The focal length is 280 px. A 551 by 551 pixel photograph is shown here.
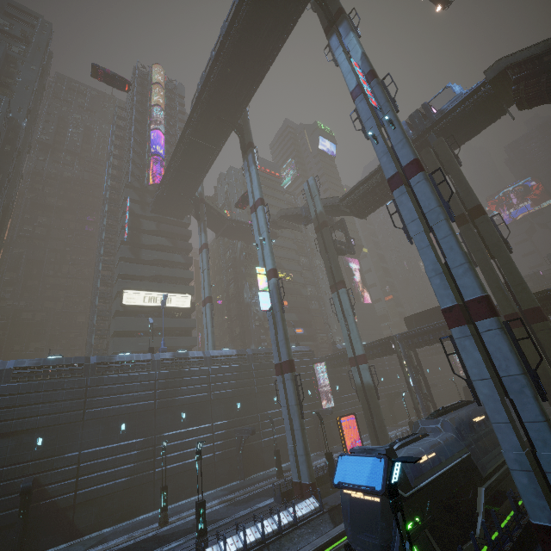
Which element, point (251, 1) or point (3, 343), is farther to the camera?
point (3, 343)

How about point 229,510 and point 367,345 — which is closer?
point 229,510

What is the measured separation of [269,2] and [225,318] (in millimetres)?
50288

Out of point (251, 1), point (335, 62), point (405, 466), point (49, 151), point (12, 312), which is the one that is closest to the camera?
point (405, 466)

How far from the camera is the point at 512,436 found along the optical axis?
1184 cm

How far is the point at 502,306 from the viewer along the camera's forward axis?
20953mm

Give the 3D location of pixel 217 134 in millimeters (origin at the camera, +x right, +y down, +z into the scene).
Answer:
(-7969, -19304, 37781)

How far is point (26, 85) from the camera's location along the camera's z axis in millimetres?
49594

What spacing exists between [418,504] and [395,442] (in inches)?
104

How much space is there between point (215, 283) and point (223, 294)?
5.02 metres

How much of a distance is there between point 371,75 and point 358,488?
2522 cm

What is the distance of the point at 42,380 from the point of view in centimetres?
2417

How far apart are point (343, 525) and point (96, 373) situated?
960 inches

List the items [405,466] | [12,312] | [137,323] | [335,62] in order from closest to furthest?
[405,466] < [335,62] < [137,323] < [12,312]

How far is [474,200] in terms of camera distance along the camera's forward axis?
23250mm

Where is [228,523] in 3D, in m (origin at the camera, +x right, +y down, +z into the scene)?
(-3.27, 17.28, 19.17)

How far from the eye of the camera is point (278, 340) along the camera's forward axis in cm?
2545

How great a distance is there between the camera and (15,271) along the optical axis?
57.4 meters

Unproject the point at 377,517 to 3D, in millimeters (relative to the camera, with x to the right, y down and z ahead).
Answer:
(4140, 9835, 11180)

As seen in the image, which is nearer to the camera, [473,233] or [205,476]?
[473,233]

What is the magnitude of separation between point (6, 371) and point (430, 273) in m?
33.1

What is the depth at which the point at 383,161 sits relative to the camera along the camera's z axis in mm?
18609

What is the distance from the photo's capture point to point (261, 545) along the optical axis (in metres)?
15.5
